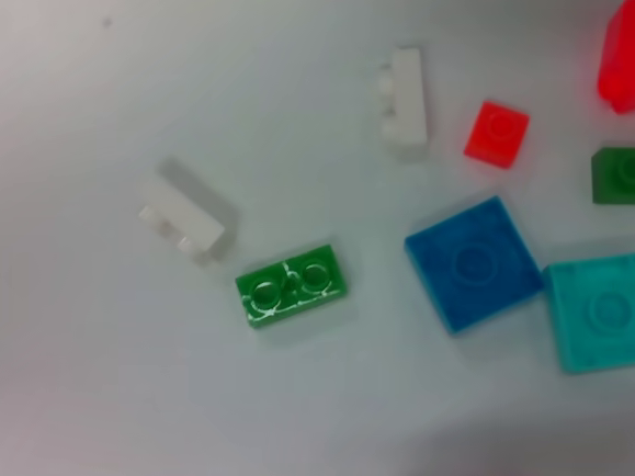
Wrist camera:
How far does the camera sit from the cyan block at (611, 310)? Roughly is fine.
The cyan block at (611, 310) sits about 20 centimeters away.
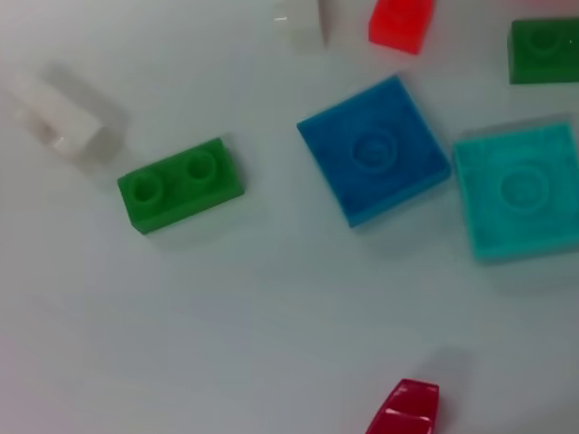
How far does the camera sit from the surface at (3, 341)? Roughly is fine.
The surface at (3, 341) sits about 23 centimeters away.
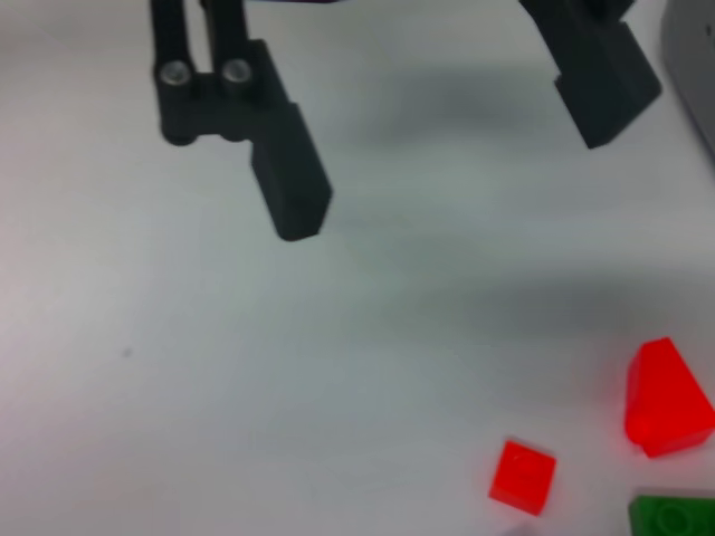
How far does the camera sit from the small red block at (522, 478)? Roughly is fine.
The small red block at (522, 478) sits about 20 centimeters away.
